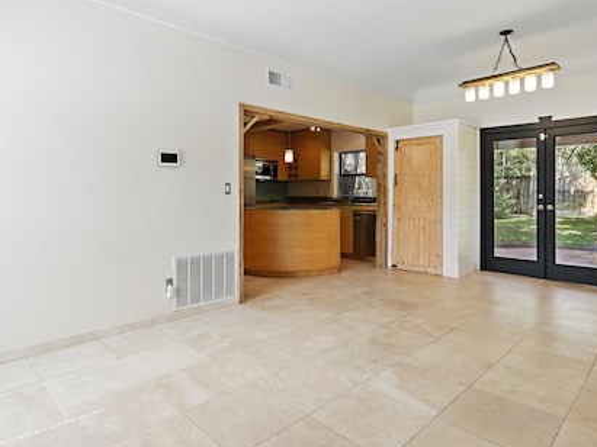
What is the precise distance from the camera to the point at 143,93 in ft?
11.4

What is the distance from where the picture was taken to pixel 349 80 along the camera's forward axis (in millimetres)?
5583

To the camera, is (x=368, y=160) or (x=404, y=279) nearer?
(x=404, y=279)

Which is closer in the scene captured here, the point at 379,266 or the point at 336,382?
the point at 336,382

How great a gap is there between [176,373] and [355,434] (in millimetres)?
1337

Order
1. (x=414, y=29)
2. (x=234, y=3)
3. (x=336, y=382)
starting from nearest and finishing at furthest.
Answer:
1. (x=336, y=382)
2. (x=234, y=3)
3. (x=414, y=29)

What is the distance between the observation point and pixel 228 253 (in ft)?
14.2

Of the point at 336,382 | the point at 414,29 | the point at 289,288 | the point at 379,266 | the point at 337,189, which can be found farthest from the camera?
the point at 337,189

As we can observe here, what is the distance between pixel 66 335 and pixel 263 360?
1678 millimetres

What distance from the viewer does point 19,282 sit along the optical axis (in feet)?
9.66

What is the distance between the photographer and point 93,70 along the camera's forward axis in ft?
10.4

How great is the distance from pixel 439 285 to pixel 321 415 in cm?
365

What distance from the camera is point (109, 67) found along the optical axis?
325 cm

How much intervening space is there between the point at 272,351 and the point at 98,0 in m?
3.34

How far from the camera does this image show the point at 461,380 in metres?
2.69

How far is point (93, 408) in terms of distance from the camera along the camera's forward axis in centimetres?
234

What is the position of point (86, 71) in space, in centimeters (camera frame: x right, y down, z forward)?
(-182, -130, 312)

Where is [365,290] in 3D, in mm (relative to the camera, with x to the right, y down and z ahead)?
(860, 856, 5081)

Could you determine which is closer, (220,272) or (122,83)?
(122,83)

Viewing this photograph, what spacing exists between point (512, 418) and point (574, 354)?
50.9 inches

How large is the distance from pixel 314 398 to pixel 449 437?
772mm

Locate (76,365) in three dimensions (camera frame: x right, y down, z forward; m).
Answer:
(-1.65, 1.04, 2.90)

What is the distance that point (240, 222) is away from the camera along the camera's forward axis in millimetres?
4427
